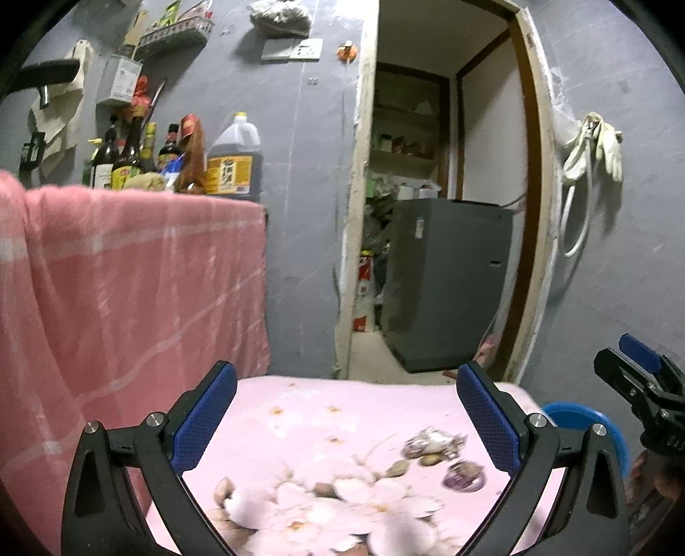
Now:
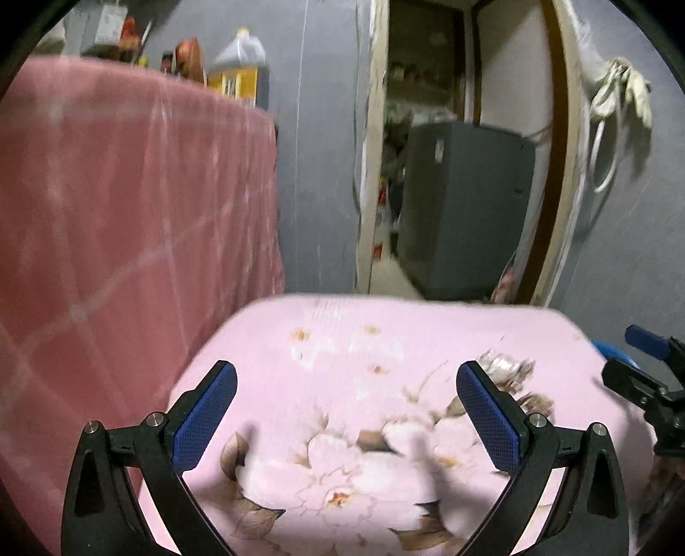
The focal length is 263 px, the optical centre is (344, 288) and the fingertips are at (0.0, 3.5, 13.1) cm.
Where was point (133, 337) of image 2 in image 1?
[151, 402]
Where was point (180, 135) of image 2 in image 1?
[185, 246]
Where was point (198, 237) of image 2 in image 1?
[198, 326]
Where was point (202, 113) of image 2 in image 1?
[202, 224]
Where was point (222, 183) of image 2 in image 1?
[218, 279]
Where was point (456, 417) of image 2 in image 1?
[393, 477]
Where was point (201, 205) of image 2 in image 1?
[201, 300]
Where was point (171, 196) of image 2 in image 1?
[180, 297]
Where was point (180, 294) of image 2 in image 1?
[184, 370]
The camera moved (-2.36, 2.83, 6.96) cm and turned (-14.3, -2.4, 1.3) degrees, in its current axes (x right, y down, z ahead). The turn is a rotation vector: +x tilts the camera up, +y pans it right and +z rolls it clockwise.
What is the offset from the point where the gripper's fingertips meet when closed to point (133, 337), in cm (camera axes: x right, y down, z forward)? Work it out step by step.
Same point in image 1: (151, 402)
Lens distortion: too large to triangulate
Depth by eye ≈ 13.8 cm
Right of the camera ≈ -14.7 cm
Down from the camera ≈ 3.4 cm
Offset = (right, down, depth) - fingertips = (-14.7, 3.4, 13.8) - (0.0, 3.5, 13.1) = (-14.7, -0.1, 0.7) cm
If I closed now, would that point be between the fingertips? no
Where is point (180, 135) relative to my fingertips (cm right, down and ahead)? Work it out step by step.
Same point in image 1: (185, 246)
Lens distortion: too large to triangulate
Depth by eye ≈ 15.9 cm
Right of the camera ≈ -13.6 cm
Down from the camera ≈ -12.7 cm
Offset = (right, down, depth) - fingertips = (-13.6, -12.7, 15.9) - (0.0, 3.5, 13.1) = (-13.6, -16.2, 2.8) cm
If I closed now, would that point be between the fingertips? no
